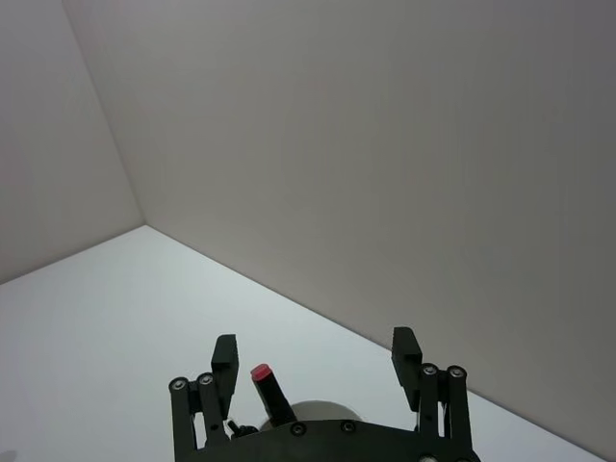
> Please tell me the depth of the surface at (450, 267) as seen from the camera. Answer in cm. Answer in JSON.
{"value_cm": 35}
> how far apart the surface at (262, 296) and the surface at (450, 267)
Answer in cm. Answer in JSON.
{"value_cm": 31}
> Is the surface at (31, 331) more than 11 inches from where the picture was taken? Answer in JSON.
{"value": true}
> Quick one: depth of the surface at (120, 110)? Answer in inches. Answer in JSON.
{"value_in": 28}
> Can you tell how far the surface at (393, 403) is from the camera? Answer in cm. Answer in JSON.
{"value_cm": 39}
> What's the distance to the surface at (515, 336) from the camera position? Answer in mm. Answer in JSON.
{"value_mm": 328}
